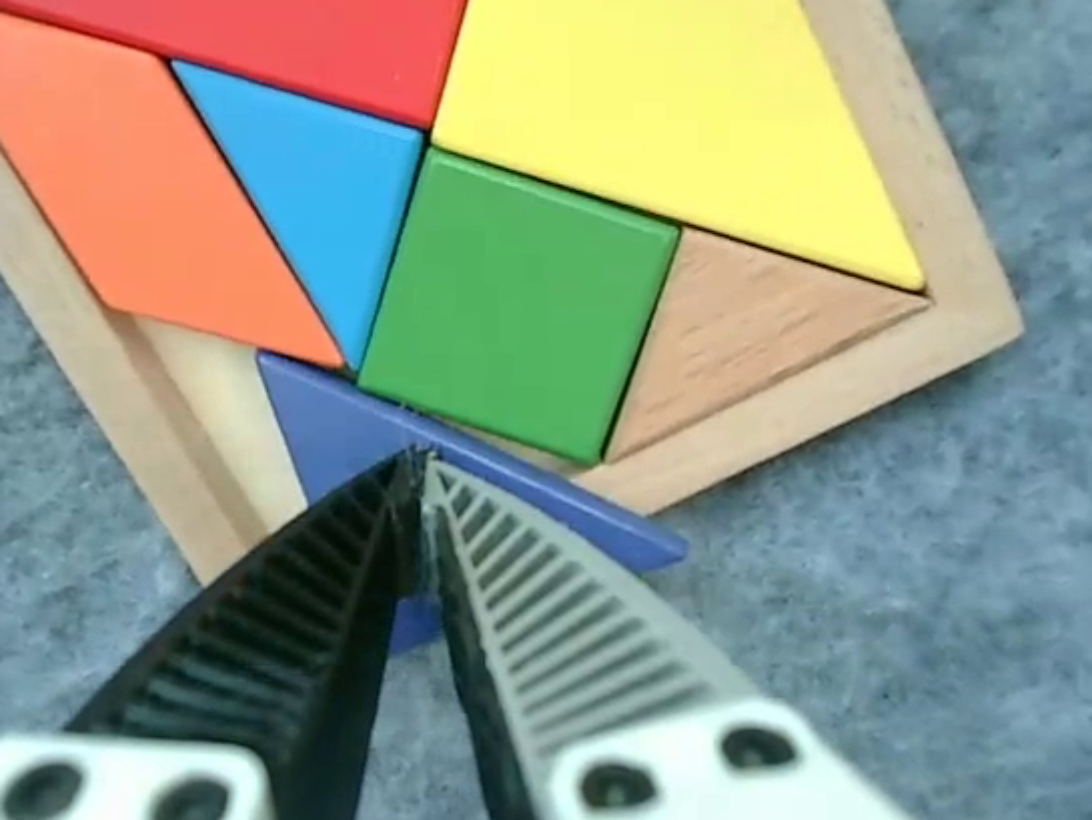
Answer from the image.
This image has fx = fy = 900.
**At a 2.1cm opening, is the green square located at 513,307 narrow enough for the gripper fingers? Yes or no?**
no

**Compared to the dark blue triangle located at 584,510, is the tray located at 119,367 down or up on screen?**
up

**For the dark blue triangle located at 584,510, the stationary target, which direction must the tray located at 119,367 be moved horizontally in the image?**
right

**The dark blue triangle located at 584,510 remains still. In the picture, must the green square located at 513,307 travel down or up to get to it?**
down

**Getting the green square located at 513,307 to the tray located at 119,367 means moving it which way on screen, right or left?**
left

